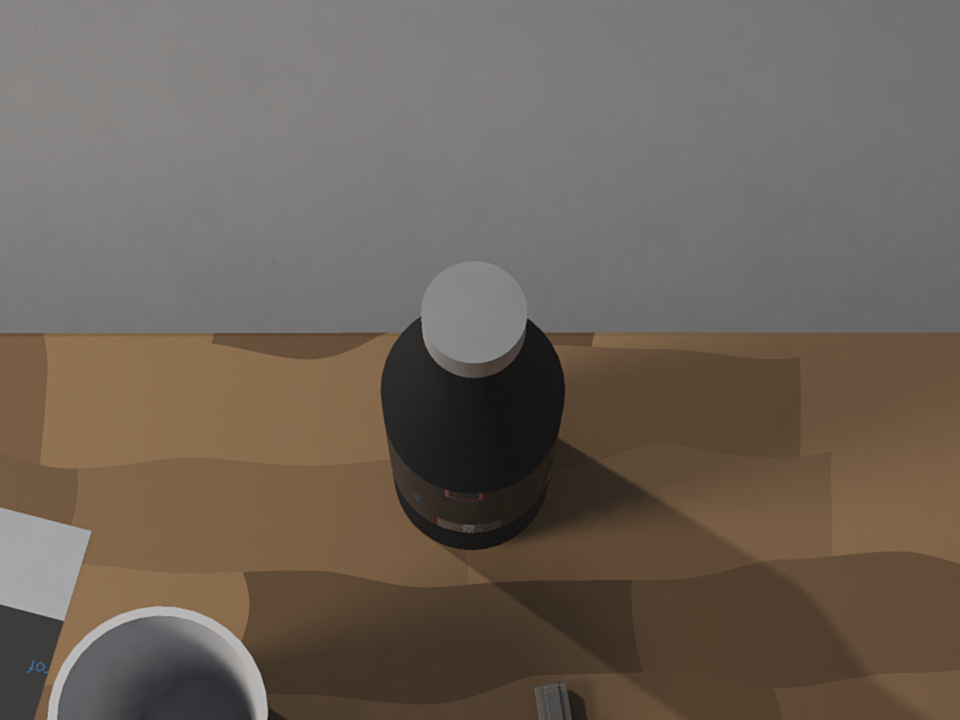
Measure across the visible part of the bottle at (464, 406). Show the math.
Real span: about 5.8 cm
Edge pixels: (384, 418), (564, 392)
Span in pixels = sqrt((564 - 384)^2 + (418 - 392)^2) = 182 px
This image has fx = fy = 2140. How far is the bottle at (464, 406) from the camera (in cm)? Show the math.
Depth = focal length * real span / span in pixels = 2140 * 5.8 / 182 = 68.2 cm
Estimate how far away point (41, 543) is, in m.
0.821
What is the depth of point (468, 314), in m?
0.605
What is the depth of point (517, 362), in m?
0.632
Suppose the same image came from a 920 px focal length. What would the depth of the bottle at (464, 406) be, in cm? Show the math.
Depth = focal length * real span / span in pixels = 920 * 5.8 / 182 = 29.3 cm
